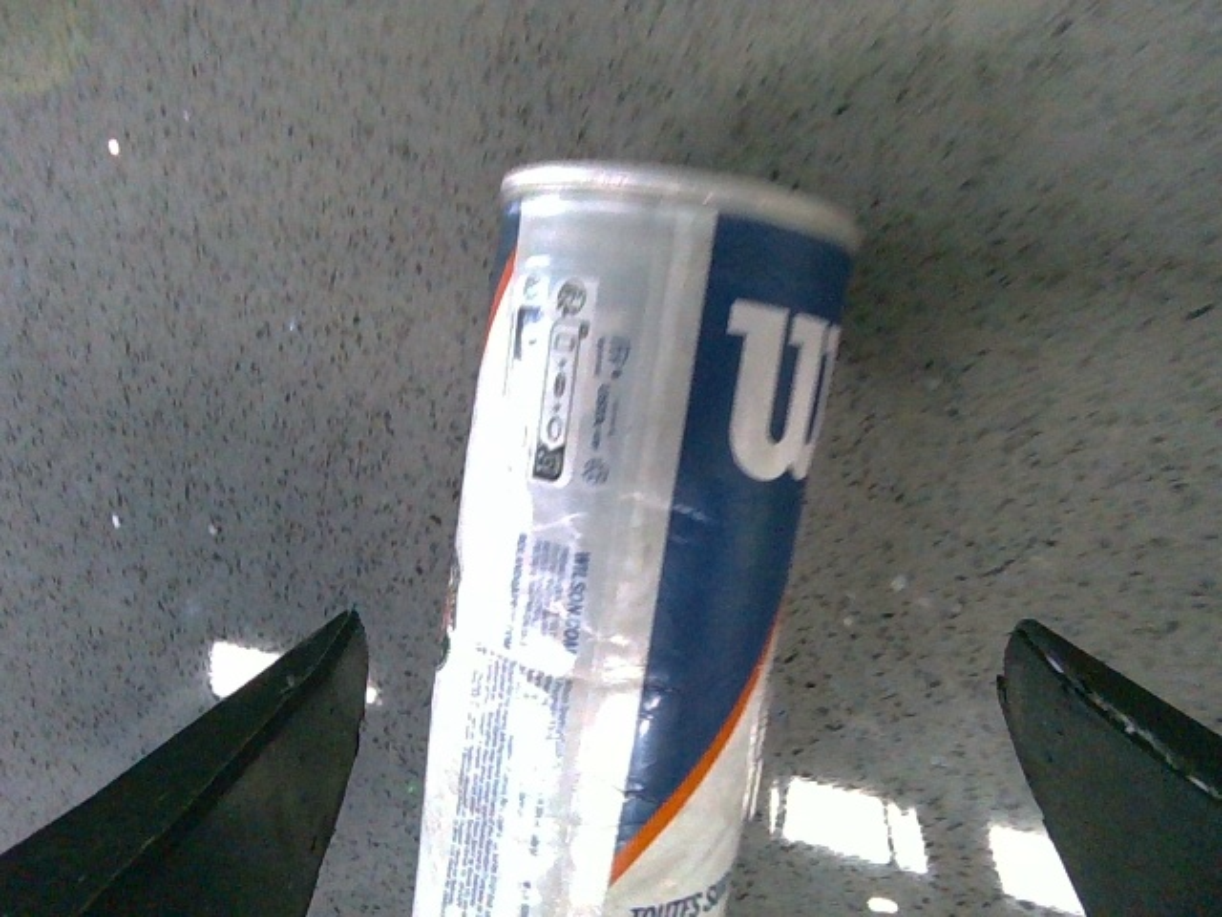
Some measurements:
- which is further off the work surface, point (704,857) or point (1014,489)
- point (704,857)
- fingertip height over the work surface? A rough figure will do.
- around 10cm
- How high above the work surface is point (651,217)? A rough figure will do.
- around 7cm
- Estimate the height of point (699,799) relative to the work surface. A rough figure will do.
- around 6cm
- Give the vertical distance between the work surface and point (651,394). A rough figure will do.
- around 7cm
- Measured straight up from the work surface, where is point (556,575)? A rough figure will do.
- around 7cm
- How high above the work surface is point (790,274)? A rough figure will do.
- around 6cm
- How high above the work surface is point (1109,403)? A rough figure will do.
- around 0cm
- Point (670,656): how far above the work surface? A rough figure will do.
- around 7cm
